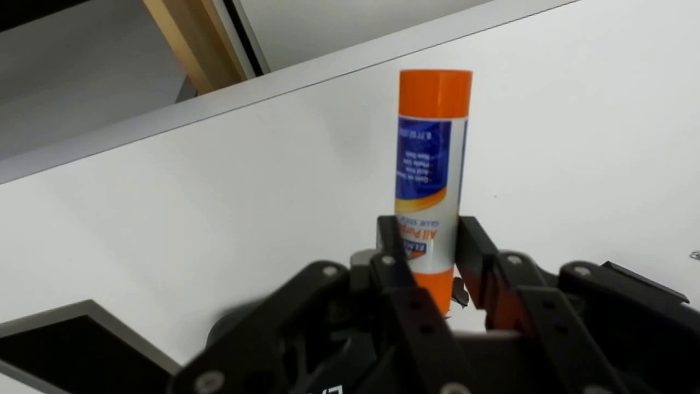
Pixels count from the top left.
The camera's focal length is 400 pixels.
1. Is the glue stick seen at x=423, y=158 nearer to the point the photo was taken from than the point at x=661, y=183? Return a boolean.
true
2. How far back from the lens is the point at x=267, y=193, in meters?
0.311 m
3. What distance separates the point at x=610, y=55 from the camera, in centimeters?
26.5 cm
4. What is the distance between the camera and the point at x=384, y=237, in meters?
0.149 m
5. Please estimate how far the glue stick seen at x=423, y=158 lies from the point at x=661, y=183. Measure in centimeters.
31.2 cm
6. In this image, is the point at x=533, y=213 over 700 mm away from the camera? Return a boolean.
false
